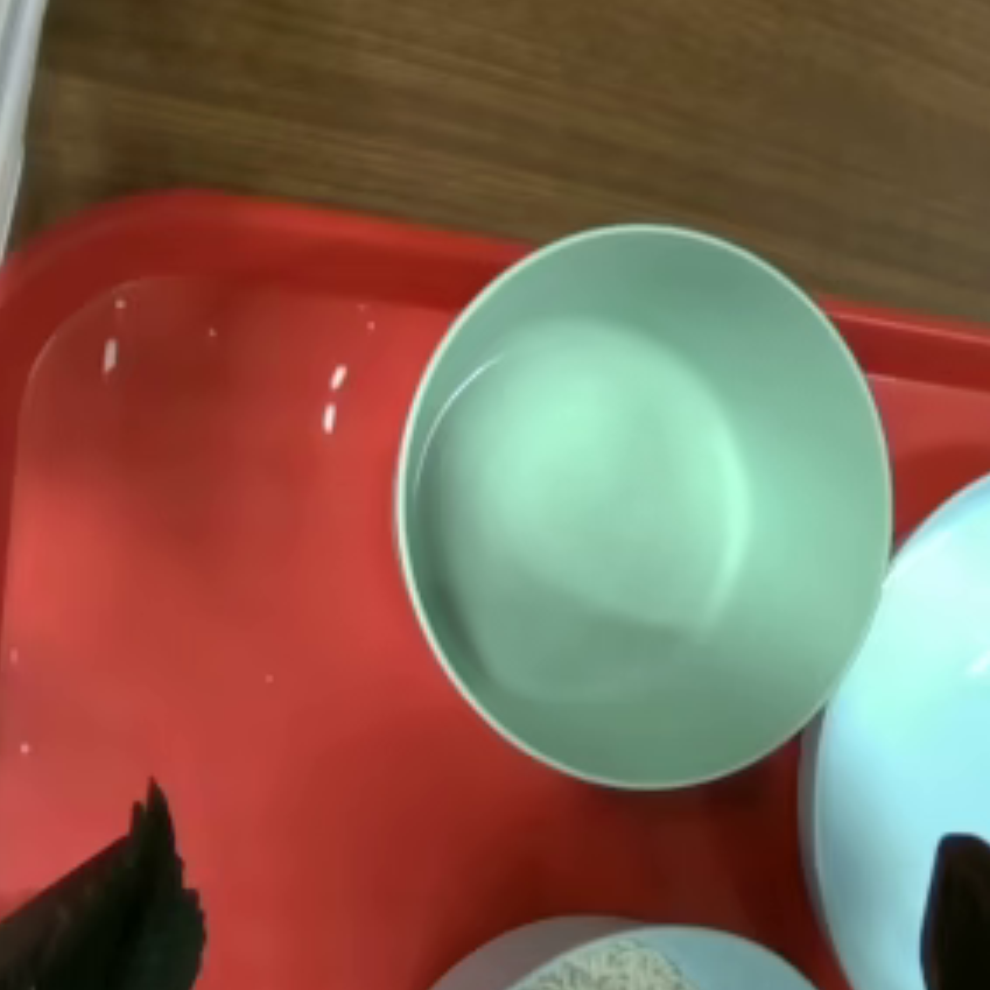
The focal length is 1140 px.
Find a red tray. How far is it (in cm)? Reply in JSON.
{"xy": [176, 645], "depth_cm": 24.6}
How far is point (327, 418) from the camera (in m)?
0.261
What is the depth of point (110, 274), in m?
0.240
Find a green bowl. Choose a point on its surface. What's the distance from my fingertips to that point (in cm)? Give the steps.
Where the fingertips would meet: at (549, 896), depth ≈ 9.5 cm
Green bowl: at (641, 474), depth ≈ 29.3 cm
Forward = object depth - fingertip depth = 29.3 - 9.5 = 19.8 cm
Right of the fingertips ≈ 2.2 cm
Down from the fingertips ≈ -3.9 cm
Total distance = sqrt(forward^2 + right^2 + down^2) = sqrt(19.8^2 + 2.2^2 + (-3.9)^2) = 20.3 cm
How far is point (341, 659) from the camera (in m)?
0.261
